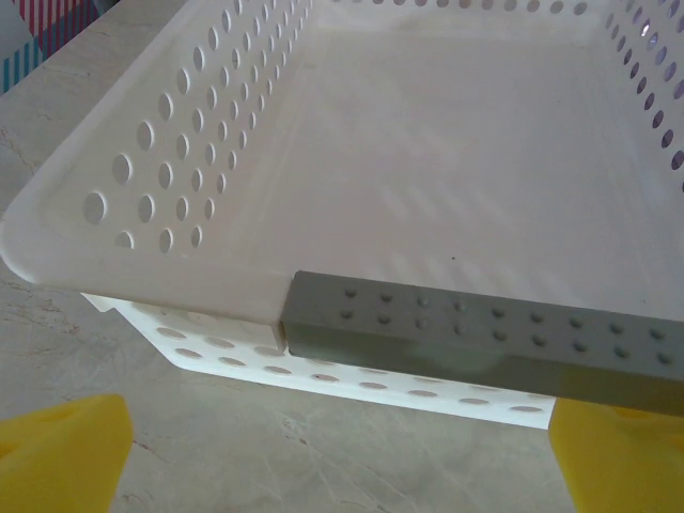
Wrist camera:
Which of these is closer to the viewer: the spot at pixel [320, 270] or the spot at pixel [464, 403]? Reply in plain English.

The spot at pixel [464, 403], I think.

which is nearer, the spot at pixel [260, 482] or the spot at pixel [561, 243]
Reply in plain English.

The spot at pixel [260, 482] is closest.

Which has the lower depth value, the spot at pixel [572, 319] or the spot at pixel [193, 403]? Reply in plain English.

The spot at pixel [572, 319] is closest.

The spot at pixel [53, 186]: less than 0.05m from camera? Reply YES or NO.

NO

